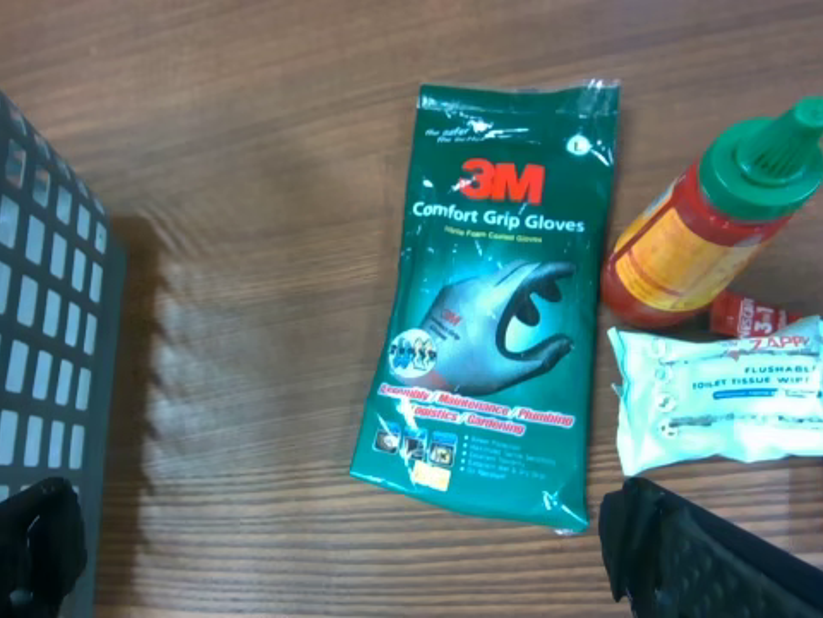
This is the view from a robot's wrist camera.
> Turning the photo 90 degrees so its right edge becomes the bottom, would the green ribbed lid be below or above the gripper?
below
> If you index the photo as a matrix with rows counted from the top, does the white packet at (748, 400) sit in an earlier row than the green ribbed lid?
no
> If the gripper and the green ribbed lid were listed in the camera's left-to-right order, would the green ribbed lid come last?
yes
